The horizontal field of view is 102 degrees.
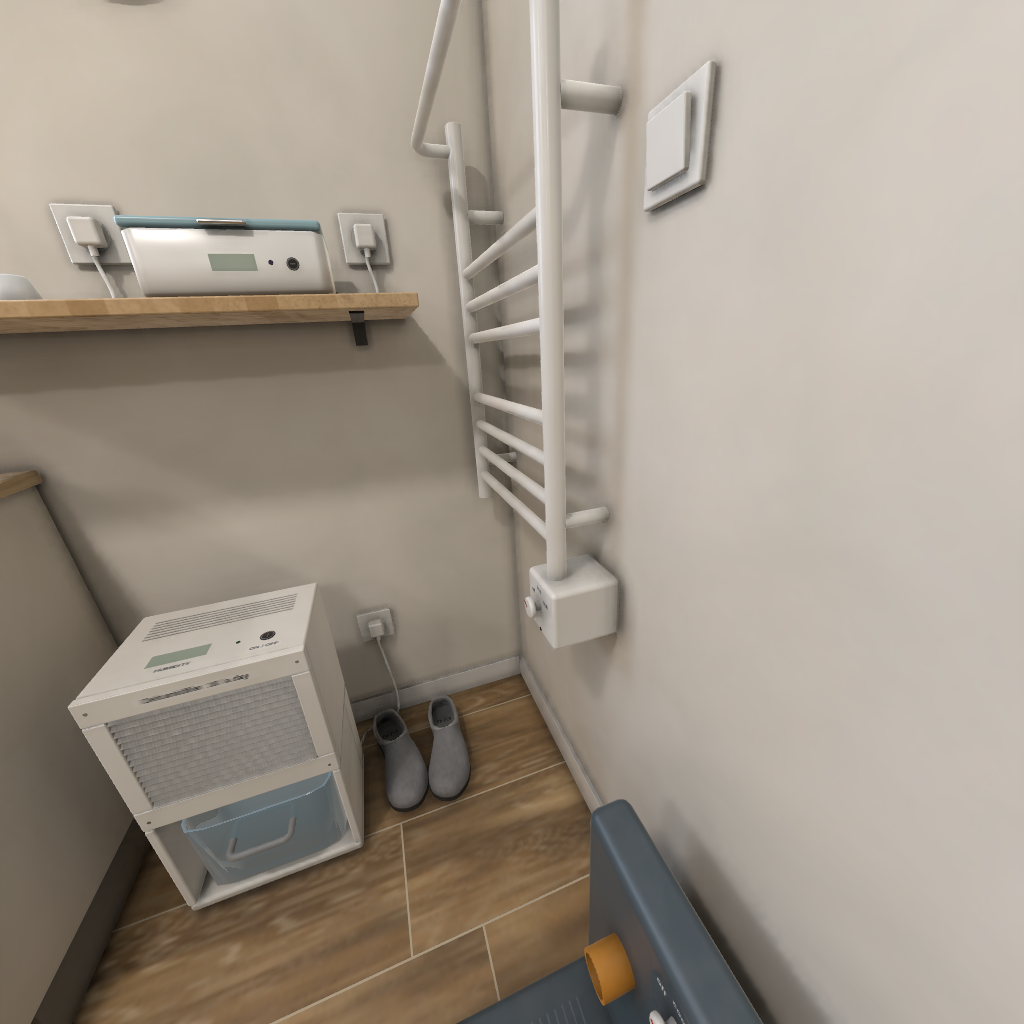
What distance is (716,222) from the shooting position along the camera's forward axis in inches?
14.16

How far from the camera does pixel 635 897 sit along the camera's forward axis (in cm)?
44.2

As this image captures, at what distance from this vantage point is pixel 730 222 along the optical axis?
1.138 feet

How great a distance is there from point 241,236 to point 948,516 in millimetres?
849

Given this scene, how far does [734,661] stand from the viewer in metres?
0.429

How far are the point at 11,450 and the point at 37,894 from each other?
729 mm

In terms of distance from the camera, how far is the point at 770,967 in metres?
0.457

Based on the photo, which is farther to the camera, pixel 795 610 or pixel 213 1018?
pixel 213 1018

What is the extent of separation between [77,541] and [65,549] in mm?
22

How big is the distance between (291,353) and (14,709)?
2.433 feet

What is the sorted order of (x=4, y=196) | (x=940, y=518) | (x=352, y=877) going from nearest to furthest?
(x=940, y=518), (x=4, y=196), (x=352, y=877)

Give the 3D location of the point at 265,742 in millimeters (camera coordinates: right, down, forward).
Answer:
(-424, 396, 703)

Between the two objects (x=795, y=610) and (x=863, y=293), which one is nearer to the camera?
(x=863, y=293)

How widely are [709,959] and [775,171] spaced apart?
2.255 feet

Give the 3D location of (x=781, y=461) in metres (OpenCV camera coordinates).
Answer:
(0.224, -0.042, 0.340)

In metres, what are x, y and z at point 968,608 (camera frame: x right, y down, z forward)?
(0.271, 0.057, 0.243)

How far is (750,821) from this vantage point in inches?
17.62

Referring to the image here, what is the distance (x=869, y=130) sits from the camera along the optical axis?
24.8 cm

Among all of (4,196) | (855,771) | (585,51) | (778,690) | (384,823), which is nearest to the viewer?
(855,771)

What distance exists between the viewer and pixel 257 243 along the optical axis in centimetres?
60.6

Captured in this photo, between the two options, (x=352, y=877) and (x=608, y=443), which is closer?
(x=608, y=443)

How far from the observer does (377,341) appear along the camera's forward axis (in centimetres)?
86.8

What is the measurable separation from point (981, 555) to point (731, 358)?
0.223 metres
